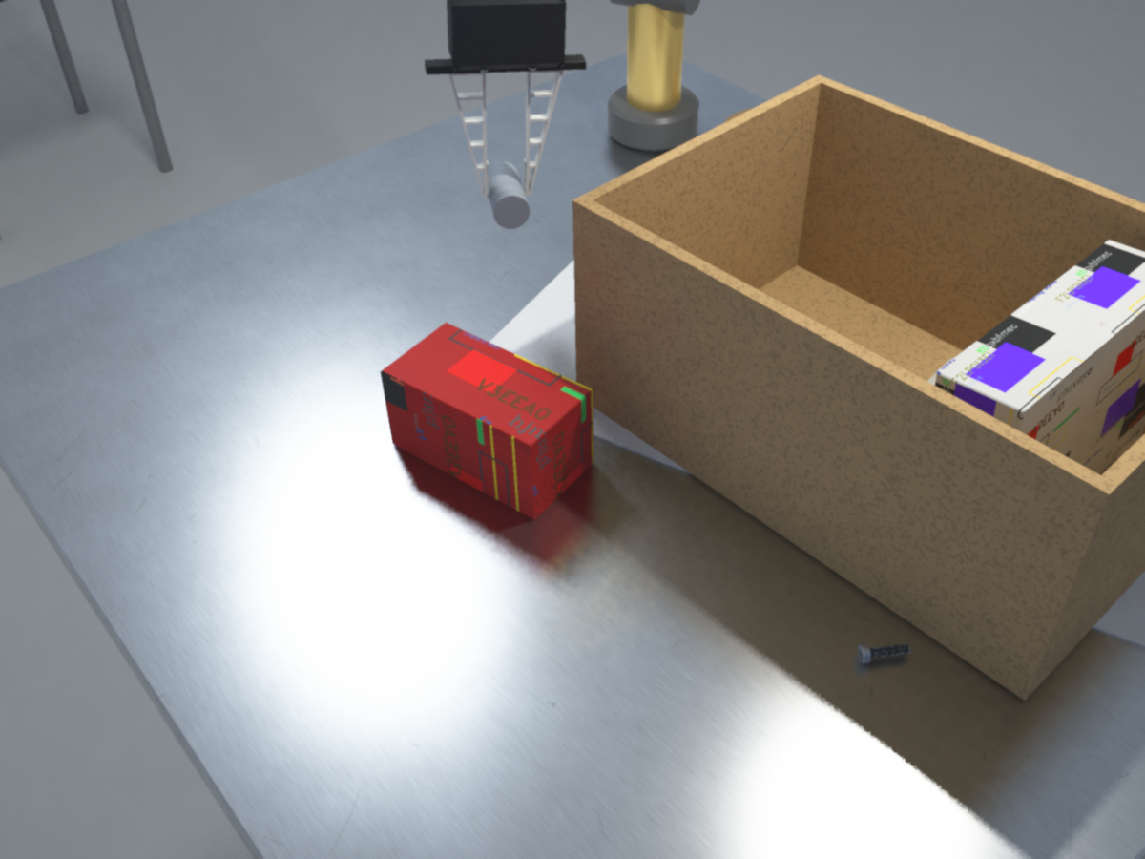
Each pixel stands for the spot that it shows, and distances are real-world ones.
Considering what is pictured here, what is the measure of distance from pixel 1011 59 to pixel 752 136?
7.411ft

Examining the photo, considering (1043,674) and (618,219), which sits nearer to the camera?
(1043,674)

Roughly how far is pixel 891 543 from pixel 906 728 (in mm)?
107

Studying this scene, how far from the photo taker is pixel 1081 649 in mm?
710

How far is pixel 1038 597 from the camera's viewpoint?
0.634 metres

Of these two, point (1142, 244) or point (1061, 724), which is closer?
point (1061, 724)

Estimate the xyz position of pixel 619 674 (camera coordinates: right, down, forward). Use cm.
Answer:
(2.8, 14.6, 70.2)

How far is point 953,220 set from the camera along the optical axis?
0.866 metres

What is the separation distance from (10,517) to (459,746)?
1.326 metres

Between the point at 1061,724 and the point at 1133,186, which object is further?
the point at 1133,186

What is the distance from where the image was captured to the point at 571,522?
2.609 ft

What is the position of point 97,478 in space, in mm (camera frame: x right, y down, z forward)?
(-338, 35, 835)

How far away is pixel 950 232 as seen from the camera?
0.872 meters

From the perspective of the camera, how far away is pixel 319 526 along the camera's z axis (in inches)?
31.37

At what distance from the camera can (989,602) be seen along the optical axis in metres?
0.664

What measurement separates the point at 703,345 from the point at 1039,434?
0.207m

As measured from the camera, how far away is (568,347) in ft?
3.064
